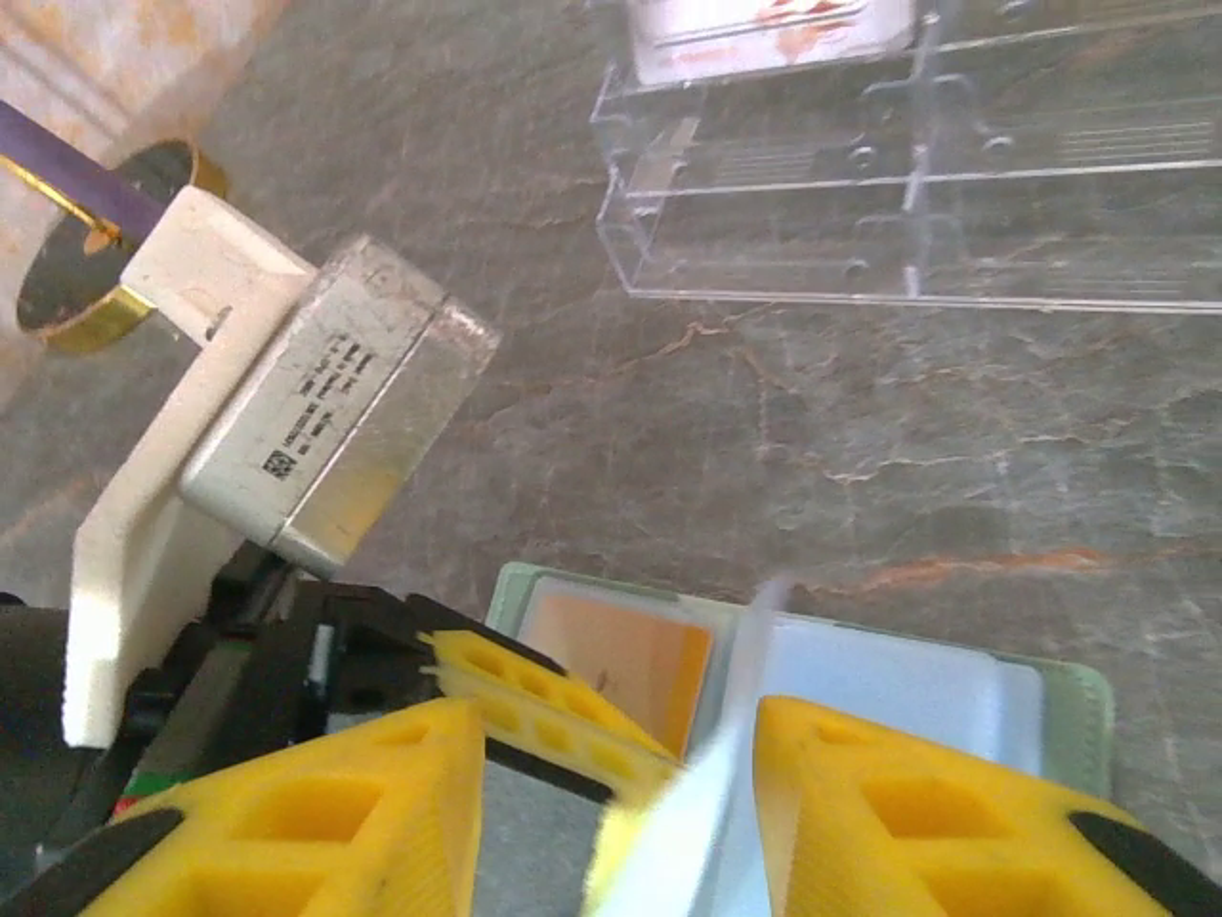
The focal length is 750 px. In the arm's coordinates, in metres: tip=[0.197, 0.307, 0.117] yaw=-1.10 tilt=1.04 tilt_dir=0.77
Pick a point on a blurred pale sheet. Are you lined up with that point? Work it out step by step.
Blurred pale sheet: pixel (716, 765)
Spot straight below the gripper: (818, 798)
Gap right in the image ≈ -0.021 m
Gap up in the image ≈ 0.007 m
Image right, in the arm's axes = (cos(yaw), sin(yaw)) = (cos(-1.10), sin(-1.10)) = (0.454, -0.891)
Image up, in the arm's axes = (-sin(yaw), cos(yaw)) = (0.891, 0.454)
Move = gap right × image right + gap up × image up = -0.021 × (0.454, -0.891) + 0.007 × (0.891, 0.454) = (-0.003, 0.022) m
Target = tip + move = (0.197, 0.307) + (-0.003, 0.022) = (0.194, 0.329) m
Distance to move = √((-0.003)² + 0.022²) = 0.022 m
Lined up (within 0.02 m)? 0.022 ≥ 0.02, so no
